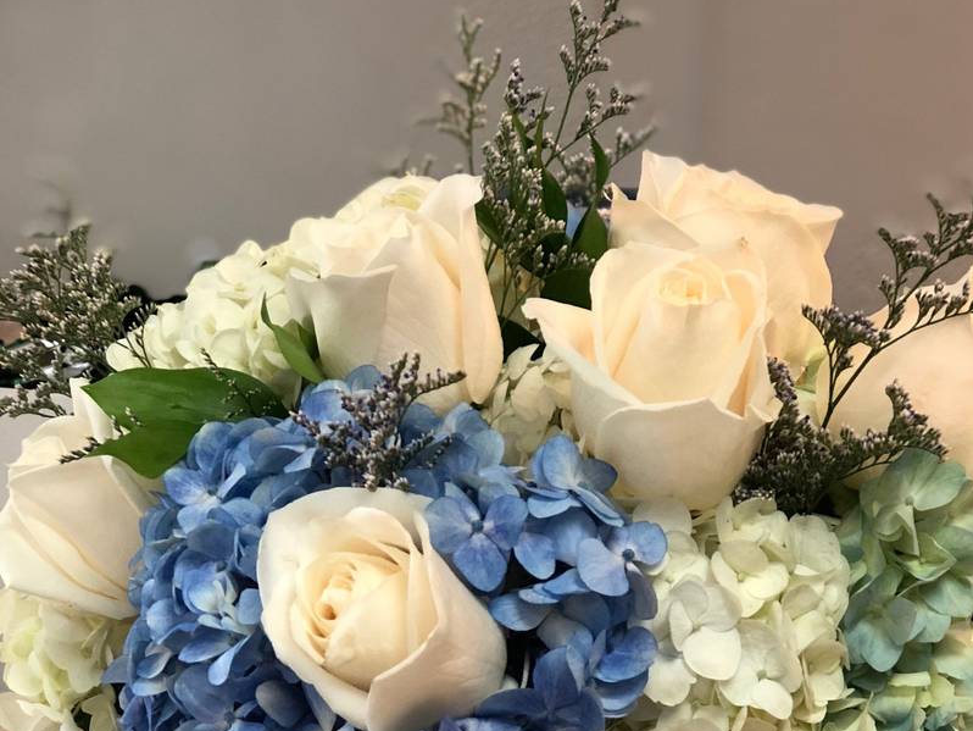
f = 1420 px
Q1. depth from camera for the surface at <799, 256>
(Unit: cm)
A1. approximately 35 centimetres

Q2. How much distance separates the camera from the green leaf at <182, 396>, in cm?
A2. approximately 34 centimetres

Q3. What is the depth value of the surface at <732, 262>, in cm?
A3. approximately 33 centimetres

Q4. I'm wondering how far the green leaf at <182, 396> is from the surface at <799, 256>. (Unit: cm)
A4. approximately 15 centimetres

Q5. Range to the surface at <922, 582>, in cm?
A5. approximately 33 centimetres

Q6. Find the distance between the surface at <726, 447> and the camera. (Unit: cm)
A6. approximately 31 centimetres

